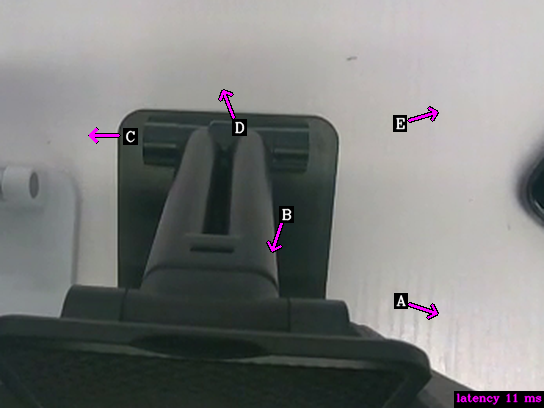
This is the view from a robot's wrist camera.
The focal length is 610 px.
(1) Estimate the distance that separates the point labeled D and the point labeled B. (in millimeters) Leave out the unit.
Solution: 129
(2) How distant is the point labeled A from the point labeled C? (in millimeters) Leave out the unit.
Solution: 145
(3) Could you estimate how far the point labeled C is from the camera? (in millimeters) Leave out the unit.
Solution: 232
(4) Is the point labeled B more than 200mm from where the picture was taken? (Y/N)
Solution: N
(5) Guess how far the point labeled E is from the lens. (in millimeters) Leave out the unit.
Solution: 232
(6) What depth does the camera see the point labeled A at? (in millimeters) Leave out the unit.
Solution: 225
